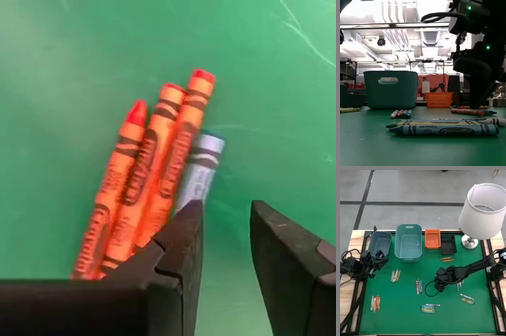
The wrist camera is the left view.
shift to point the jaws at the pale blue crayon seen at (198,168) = Left 1.3 cm, up 1.4 cm
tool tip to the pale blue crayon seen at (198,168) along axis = 1.2 cm
